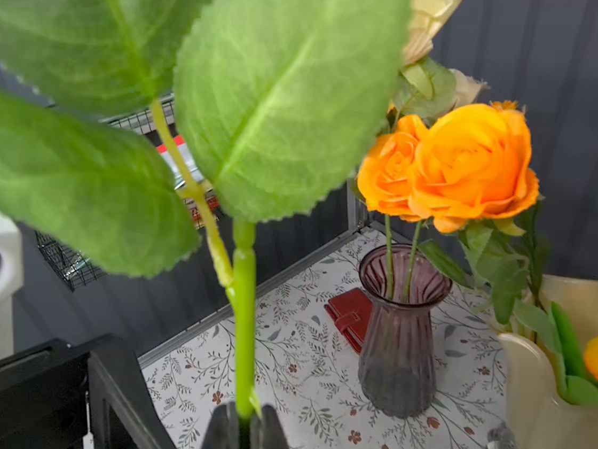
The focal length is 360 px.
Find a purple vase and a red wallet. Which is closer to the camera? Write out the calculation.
Purple vase: pixel (398, 353), depth ~ 43.0 cm
Red wallet: pixel (347, 307), depth ~ 63.3 cm
Compare the depths: 43.0 < 63.3
Answer: purple vase
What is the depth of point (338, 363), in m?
0.575
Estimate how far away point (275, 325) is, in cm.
65.5
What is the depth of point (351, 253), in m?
0.771
